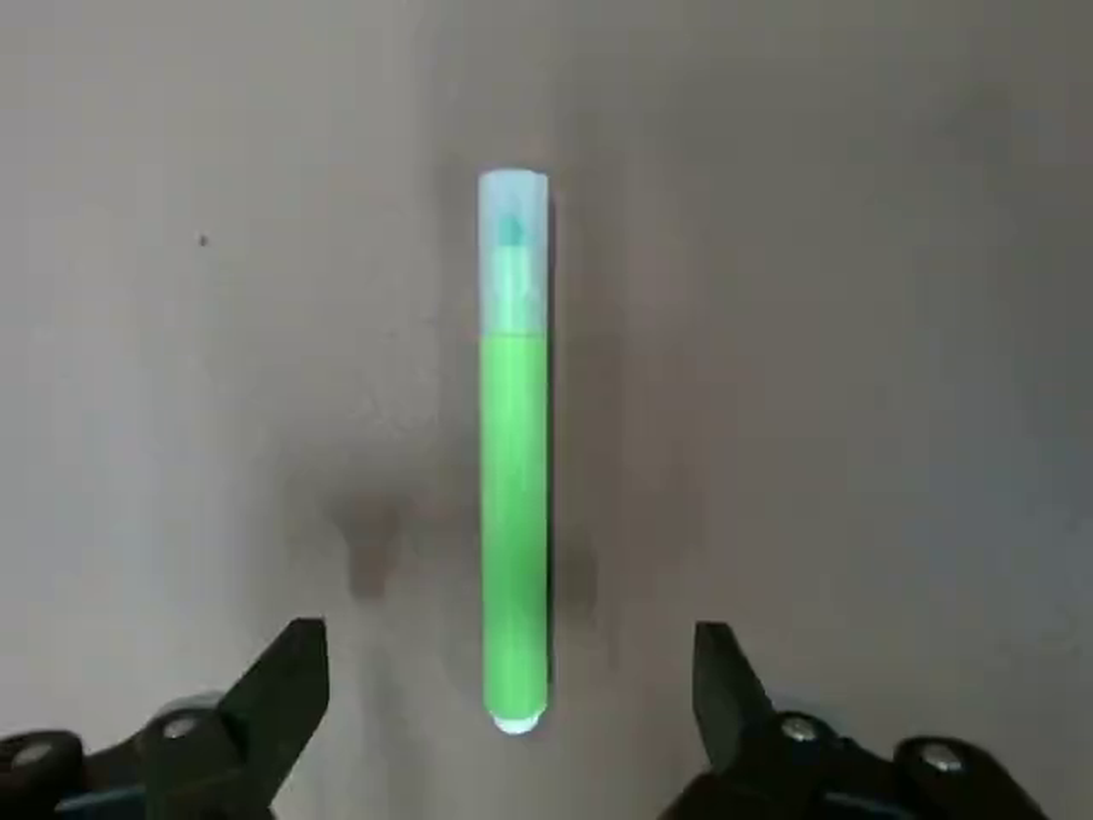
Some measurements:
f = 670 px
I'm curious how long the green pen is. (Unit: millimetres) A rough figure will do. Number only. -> 134
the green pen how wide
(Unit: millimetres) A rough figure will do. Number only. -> 16
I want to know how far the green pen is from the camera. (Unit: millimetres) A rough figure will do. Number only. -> 155
